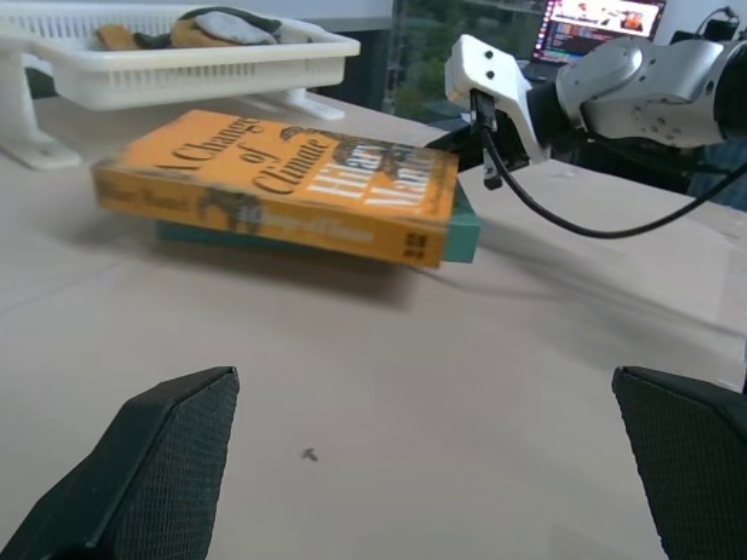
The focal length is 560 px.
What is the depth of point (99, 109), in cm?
48.1
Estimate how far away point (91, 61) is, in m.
0.442
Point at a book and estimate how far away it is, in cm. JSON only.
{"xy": [217, 171], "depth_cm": 36.7}
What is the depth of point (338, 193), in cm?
36.3
